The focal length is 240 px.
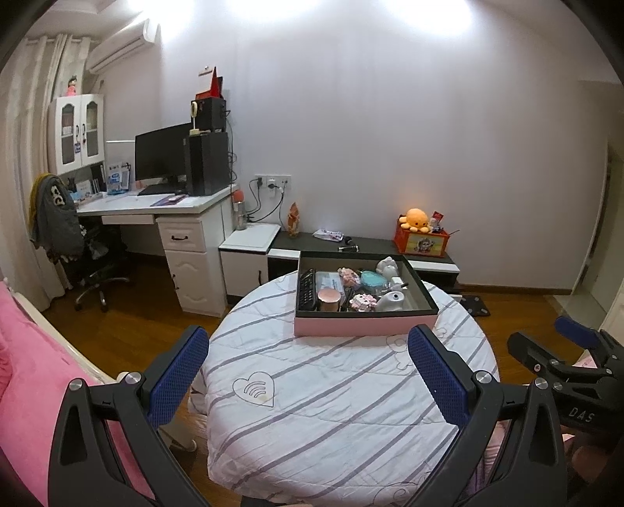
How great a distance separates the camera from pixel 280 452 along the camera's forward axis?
0.749 ft

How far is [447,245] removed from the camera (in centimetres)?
157.9

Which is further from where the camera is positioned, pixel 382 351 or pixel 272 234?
pixel 272 234

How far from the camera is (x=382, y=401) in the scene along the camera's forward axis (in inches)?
11.84

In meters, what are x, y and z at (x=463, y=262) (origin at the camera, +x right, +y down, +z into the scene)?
(1.250, 0.044, 1.619)

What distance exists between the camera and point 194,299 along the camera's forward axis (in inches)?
54.24

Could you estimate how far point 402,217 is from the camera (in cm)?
153.5

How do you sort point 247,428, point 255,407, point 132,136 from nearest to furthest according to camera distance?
point 247,428 → point 255,407 → point 132,136

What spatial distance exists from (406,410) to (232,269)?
1295 millimetres

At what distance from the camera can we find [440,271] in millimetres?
1264

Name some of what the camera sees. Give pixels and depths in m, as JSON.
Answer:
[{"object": "rose-gold lid", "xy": [330, 299], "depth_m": 0.443}, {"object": "teal case", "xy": [371, 278], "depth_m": 0.542}, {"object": "monitor", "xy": [162, 159], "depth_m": 1.342}, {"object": "black remote", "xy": [306, 288], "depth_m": 0.518}, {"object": "striped white cloth", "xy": [331, 394], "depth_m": 0.316}]

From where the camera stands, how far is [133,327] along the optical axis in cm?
124.3

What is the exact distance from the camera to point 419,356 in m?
0.095

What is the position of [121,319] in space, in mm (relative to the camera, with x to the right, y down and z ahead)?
(-1284, 438, 1269)

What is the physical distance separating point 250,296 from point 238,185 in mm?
1208

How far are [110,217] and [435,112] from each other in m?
2.198

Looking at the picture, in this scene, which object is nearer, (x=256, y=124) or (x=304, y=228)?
(x=256, y=124)

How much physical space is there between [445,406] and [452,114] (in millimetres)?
1729
